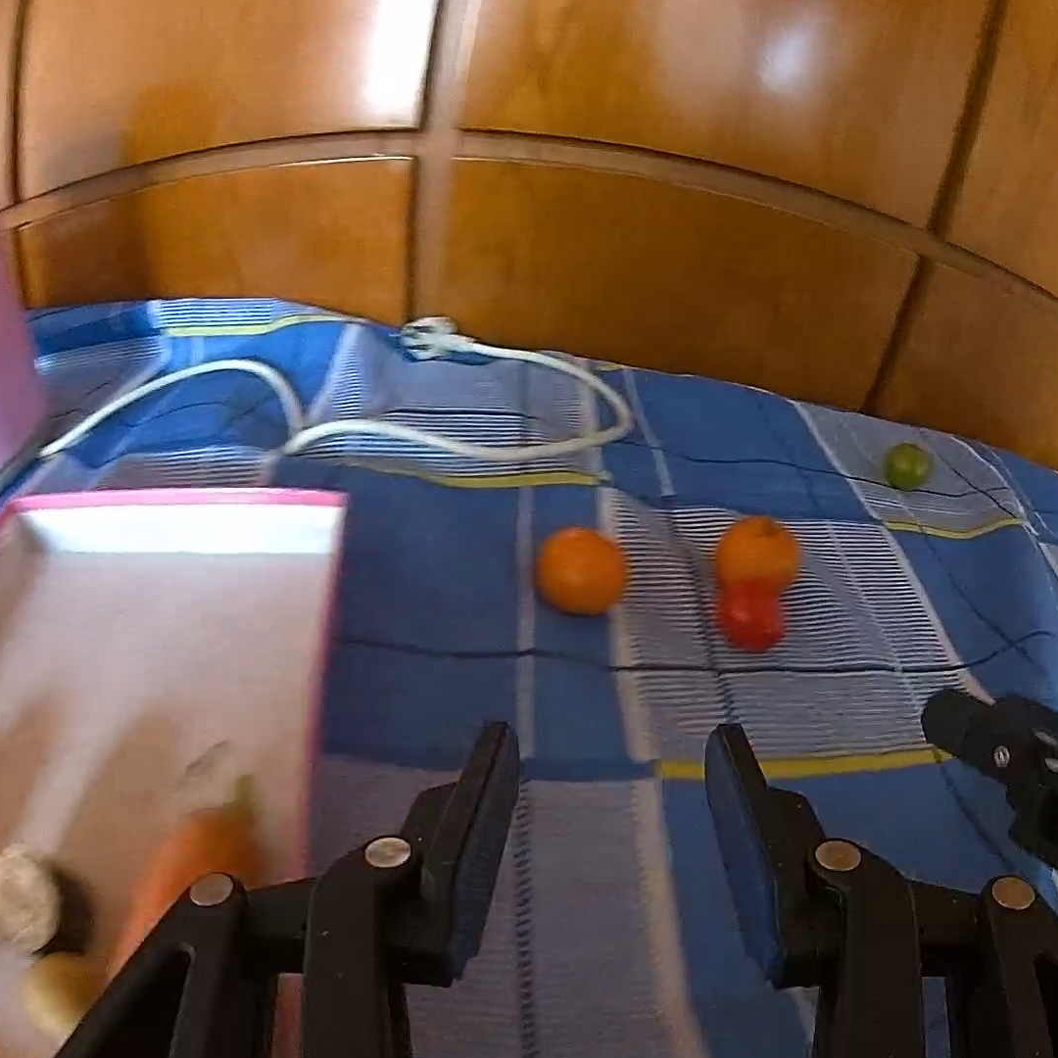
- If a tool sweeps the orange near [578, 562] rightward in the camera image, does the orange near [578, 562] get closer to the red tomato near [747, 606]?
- Yes.
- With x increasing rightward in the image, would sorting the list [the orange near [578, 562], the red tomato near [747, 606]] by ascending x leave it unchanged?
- Yes.
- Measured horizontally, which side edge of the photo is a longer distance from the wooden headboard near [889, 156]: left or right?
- Left.
